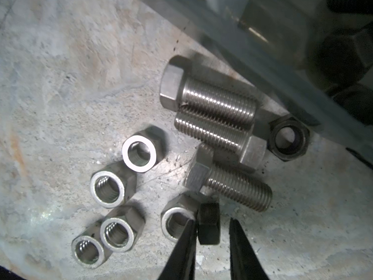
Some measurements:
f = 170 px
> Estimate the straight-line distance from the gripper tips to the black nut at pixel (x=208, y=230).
0.2 cm
